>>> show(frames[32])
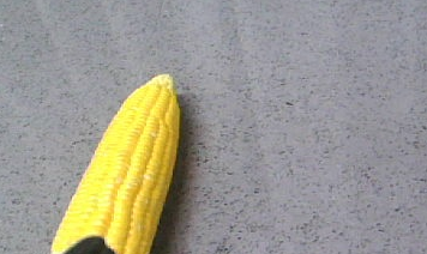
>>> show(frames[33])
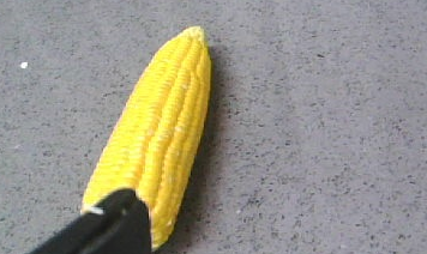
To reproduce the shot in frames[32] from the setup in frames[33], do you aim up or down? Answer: Up.
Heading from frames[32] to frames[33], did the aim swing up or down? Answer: Down.
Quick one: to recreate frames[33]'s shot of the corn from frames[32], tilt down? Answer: Yes.
